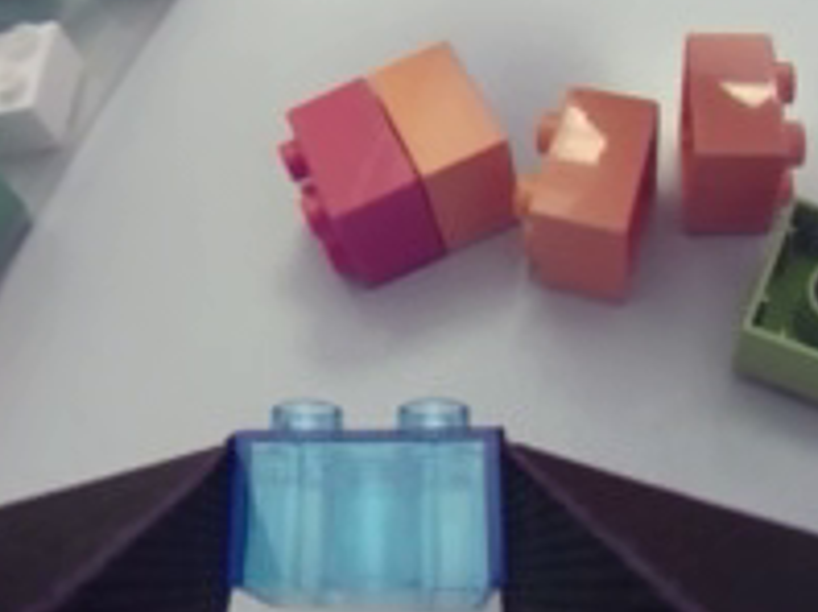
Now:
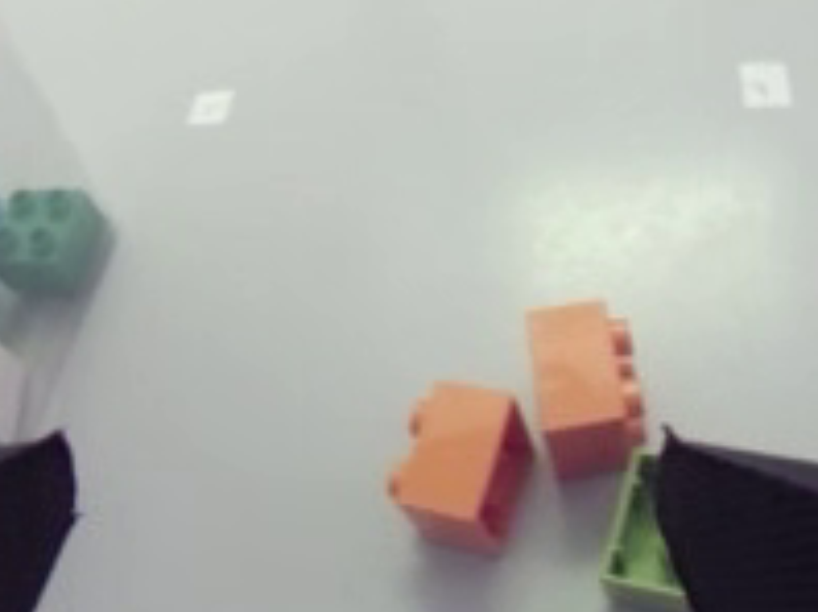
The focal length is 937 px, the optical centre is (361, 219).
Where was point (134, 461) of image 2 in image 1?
[182, 171]
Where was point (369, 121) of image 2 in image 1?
out of view
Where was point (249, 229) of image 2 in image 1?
out of view
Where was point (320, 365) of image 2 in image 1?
hidden
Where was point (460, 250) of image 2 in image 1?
out of view
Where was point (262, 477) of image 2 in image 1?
hidden
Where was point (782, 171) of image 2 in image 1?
out of view
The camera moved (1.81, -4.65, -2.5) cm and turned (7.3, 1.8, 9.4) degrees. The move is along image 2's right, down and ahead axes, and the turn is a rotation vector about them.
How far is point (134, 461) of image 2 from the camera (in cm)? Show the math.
Same point in image 1: (182, 171)
Lens distortion: too large to triangulate
Depth ≈ 26.3 cm
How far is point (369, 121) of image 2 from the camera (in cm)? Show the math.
Same point in image 1: out of view, so can't triangulate
Depth ≈ 31.4 cm
